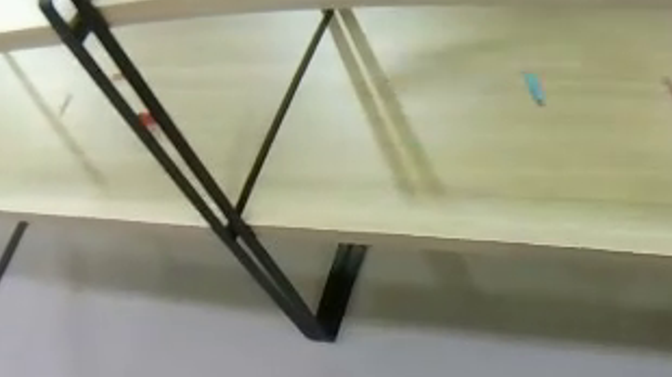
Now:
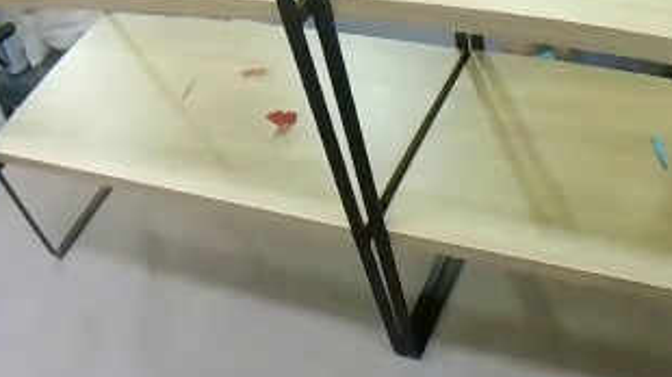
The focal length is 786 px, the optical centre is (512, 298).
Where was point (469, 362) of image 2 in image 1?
[387, 339]
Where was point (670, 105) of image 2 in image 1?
[545, 31]
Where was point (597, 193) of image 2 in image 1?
[466, 147]
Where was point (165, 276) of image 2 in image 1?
[89, 292]
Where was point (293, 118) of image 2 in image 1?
hidden
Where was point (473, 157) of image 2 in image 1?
[335, 128]
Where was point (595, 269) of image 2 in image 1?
[464, 235]
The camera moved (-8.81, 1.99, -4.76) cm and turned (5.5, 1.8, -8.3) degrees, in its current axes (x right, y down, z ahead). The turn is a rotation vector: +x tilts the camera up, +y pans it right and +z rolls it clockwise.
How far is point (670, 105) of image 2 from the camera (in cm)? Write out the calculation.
Match in image 1: (545, 31)
Lens distortion: too large to triangulate
Depth by eye: about 56.0 cm
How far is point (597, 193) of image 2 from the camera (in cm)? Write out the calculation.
Match in image 1: (466, 147)
Lens distortion: small
With the camera's turn undone = (466, 147) rotated by (-5.5, -1.8, 8.3) degrees = (459, 217)
Disparity in x = 459 - 597 = -138 px
Pixels from centre = 459 - 512 = -53 px
Depth = (focal length * move right - pixels from centre * move ahead) / disparity = (786 * (-8.81) - (-53) * (-4.76)) / (-138) = (-6924.66 - 252.28) / (-138) = -7176.94 / (-138) = 52.0 cm
